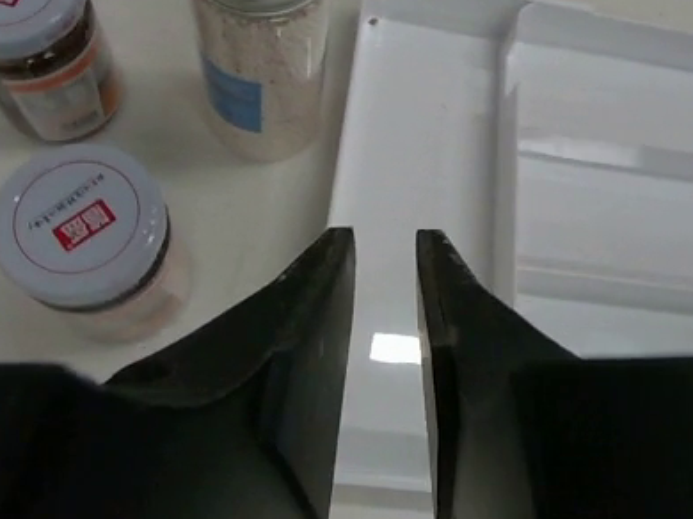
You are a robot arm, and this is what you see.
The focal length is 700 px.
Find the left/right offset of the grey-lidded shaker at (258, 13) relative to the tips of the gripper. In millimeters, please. 49 left
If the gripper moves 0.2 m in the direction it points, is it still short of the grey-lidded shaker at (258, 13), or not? No
